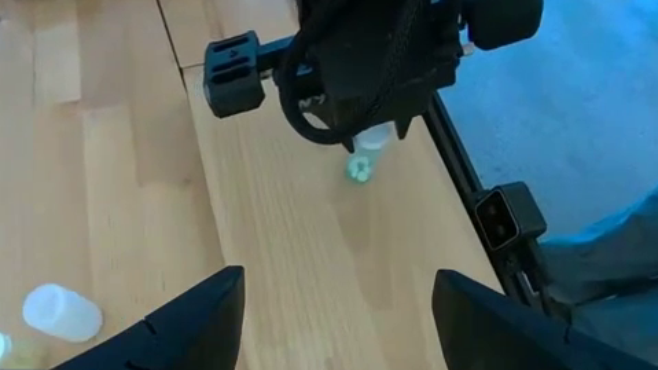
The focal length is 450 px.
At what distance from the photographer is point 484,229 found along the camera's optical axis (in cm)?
38.9

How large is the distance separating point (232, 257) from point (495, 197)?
0.717ft

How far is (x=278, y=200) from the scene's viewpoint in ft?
1.177

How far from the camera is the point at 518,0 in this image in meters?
0.234

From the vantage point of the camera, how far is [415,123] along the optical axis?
406 mm

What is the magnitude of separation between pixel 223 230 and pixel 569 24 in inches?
74.03

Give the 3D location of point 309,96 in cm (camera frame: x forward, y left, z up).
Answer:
(25.6, 1.1, 5.0)

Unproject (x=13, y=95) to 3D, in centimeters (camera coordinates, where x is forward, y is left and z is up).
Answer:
(43.6, 32.3, 9.1)

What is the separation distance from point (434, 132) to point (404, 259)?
0.490ft

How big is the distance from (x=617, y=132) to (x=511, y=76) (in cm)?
39.2

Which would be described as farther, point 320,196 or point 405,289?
point 320,196

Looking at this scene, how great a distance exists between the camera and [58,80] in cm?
45.0

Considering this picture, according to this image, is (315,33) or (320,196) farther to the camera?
(320,196)

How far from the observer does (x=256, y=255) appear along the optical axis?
33.5cm

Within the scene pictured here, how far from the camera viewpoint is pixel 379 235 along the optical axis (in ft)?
1.154

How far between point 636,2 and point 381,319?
2125 millimetres

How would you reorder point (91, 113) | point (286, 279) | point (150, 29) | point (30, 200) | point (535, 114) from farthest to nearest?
point (535, 114)
point (150, 29)
point (91, 113)
point (30, 200)
point (286, 279)

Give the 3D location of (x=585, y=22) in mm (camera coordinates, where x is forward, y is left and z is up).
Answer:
(1807, -986, 621)

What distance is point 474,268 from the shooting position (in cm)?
34.6

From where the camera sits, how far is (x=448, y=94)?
1574 millimetres

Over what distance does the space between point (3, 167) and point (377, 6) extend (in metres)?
0.382

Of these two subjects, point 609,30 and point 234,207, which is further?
point 609,30

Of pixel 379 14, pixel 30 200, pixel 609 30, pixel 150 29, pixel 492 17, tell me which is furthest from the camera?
pixel 609 30
